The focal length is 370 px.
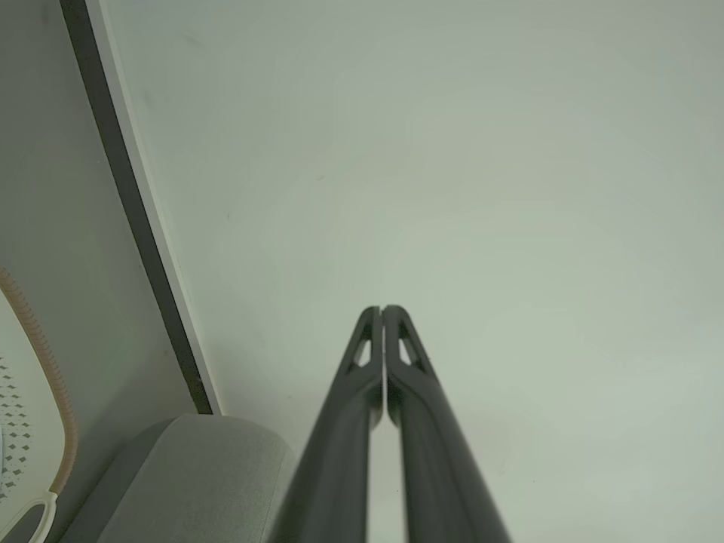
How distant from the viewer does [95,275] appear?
64.2 cm

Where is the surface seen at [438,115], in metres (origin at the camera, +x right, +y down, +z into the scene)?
(0.124, -0.250, 0.593)

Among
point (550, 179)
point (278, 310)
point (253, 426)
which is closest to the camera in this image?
point (550, 179)

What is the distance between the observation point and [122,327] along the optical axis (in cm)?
71.0

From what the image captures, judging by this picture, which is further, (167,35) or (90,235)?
(90,235)

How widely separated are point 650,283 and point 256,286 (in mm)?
798

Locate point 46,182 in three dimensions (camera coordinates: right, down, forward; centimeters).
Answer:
(-46.4, -13.1, 54.7)

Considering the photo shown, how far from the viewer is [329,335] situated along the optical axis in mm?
829

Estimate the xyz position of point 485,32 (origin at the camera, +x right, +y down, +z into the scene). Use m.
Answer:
(0.180, -0.348, 0.533)

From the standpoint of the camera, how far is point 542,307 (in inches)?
29.43

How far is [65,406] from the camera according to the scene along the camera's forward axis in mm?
407

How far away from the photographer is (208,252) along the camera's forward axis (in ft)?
2.460

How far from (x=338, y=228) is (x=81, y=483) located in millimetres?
624

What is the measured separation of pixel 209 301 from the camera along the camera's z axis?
809mm

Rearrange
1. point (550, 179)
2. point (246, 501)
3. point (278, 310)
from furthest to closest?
point (278, 310) → point (550, 179) → point (246, 501)

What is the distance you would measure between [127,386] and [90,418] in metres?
0.102

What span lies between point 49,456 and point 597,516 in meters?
1.433

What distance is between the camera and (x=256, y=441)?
65.8cm

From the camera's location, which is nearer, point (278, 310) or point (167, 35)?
point (167, 35)

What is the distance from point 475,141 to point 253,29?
1.251ft

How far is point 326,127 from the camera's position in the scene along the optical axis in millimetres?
616

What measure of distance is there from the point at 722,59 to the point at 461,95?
15.36 inches

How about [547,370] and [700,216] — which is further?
[547,370]
